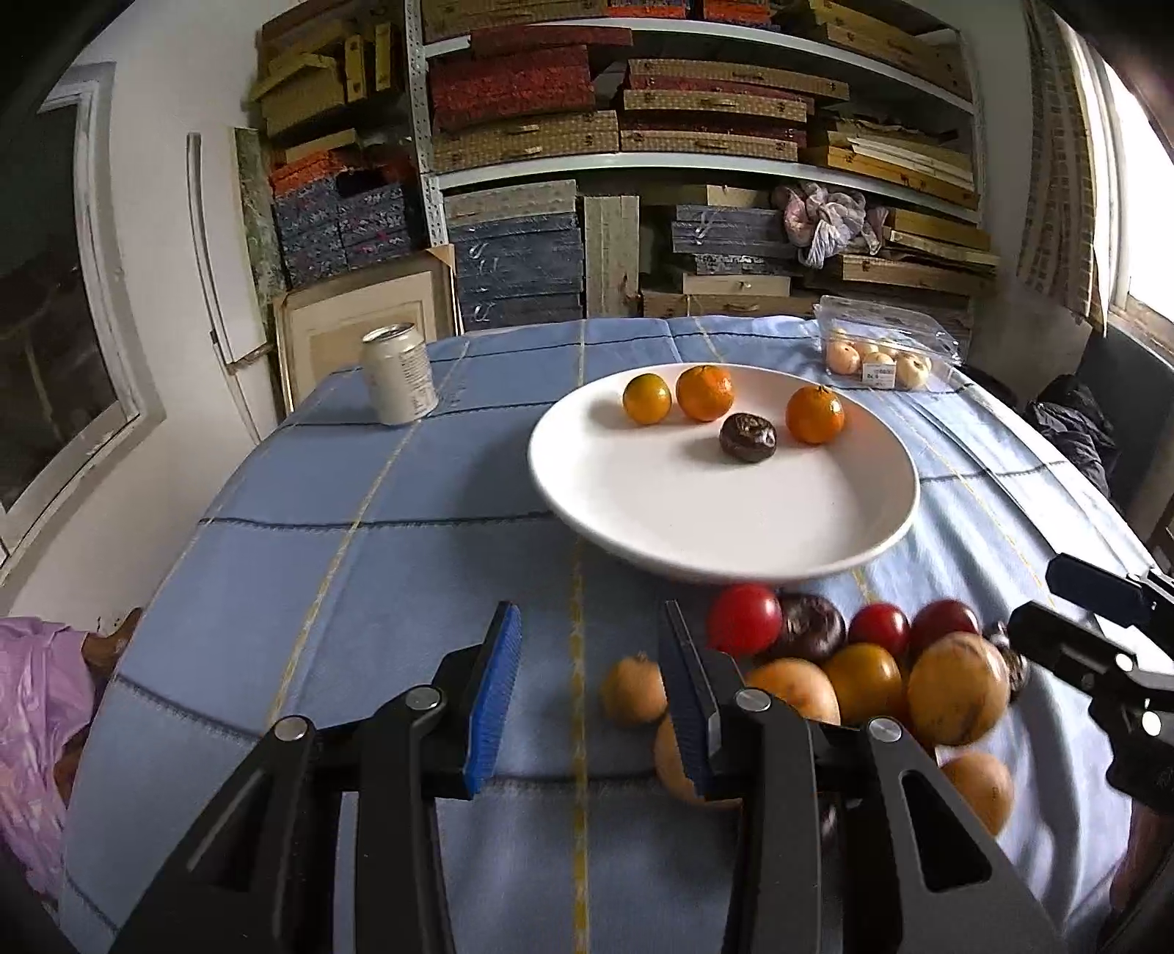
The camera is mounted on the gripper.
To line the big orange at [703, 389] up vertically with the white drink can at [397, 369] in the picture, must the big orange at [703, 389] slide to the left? yes
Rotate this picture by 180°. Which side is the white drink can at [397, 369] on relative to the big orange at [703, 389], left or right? right
